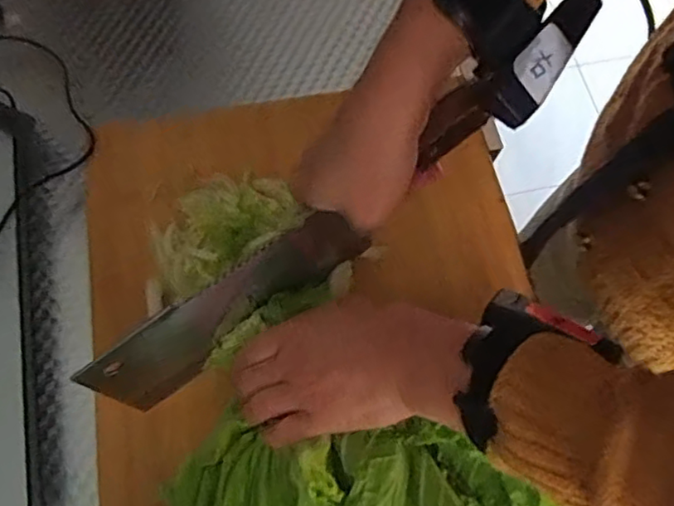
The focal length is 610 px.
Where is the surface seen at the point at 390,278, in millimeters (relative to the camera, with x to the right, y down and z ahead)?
(40, 19, 469)

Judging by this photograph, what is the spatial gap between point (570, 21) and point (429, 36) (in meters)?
0.074

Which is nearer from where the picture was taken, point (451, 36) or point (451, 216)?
point (451, 36)

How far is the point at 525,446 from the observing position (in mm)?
258

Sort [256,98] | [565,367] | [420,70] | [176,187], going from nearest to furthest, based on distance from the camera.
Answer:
[565,367] → [420,70] → [176,187] → [256,98]

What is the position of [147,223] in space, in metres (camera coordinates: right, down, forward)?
(-0.148, -0.023, 0.463)

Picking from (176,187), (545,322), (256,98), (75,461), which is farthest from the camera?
(256,98)

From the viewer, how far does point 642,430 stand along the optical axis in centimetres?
23.6

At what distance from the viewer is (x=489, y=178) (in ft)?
1.598

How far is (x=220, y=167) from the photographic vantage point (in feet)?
1.552

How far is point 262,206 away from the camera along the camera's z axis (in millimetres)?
423

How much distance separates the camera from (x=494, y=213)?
1.584ft

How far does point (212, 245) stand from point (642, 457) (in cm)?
28.2

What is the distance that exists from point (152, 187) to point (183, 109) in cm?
8.3

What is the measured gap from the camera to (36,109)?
19.59 inches

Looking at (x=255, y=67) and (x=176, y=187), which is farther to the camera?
(x=255, y=67)

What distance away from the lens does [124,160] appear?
469 mm

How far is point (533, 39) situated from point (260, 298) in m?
0.218

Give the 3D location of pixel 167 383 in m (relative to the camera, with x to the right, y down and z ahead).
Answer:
(-0.112, 0.087, 0.396)

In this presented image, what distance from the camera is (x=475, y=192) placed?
482 millimetres

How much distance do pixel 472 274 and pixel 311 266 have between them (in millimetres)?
135

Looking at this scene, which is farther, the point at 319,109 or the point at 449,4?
the point at 319,109

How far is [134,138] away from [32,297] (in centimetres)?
14.8
